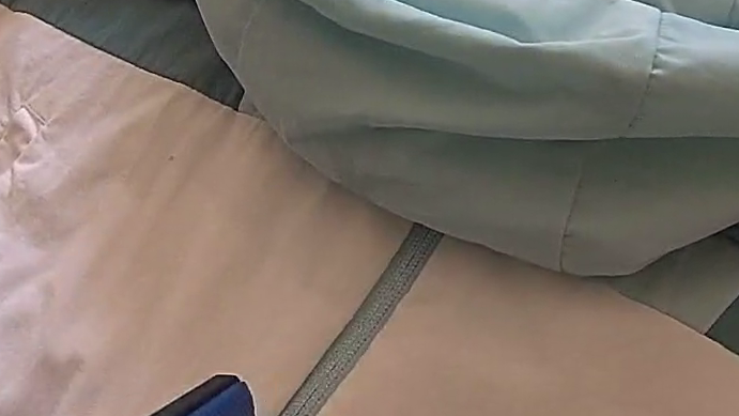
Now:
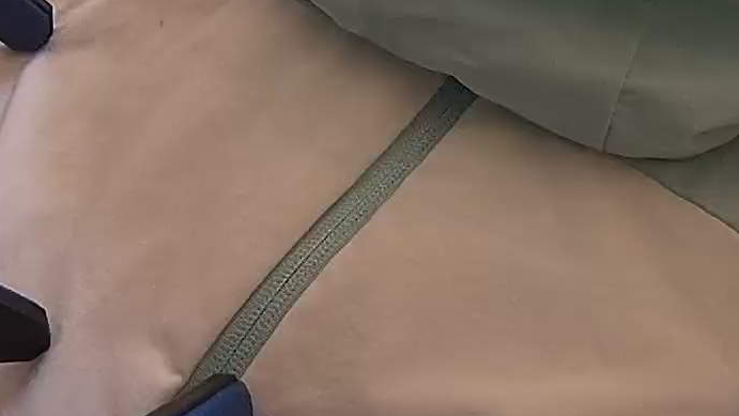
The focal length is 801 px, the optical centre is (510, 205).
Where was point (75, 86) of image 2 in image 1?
[106, 225]
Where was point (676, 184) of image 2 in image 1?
[631, 294]
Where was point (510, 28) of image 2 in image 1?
[462, 182]
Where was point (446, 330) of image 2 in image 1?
out of view
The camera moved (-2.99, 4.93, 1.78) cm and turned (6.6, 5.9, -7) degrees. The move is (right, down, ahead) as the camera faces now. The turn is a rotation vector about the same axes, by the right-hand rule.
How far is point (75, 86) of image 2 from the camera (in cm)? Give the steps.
Same point in image 1: (106, 225)
Lens distortion: too large to triangulate
Estimated depth ≈ 18.9 cm
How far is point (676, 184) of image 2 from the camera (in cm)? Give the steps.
Same point in image 1: (631, 294)
Lens distortion: small
Without the rotation = (631, 294) rotated by (-6.6, -5.9, 7) degrees = (532, 397)
Parallax in y = 397 - 184 = 213 px
Pixels from centre = 397 - 205 = 192 px
Depth = (focal length × move down - pixels from centre × move ahead) / parallax = (801 × 4.93 - 192 × 1.78) / 213 = (3948.93 - 341.76) / 213 = 3607.17 / 213 = 16.9 cm
